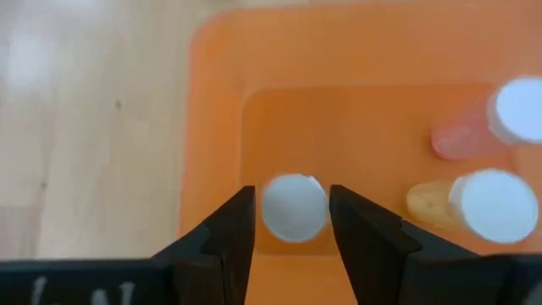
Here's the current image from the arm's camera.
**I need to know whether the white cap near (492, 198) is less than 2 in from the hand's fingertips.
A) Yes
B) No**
B)

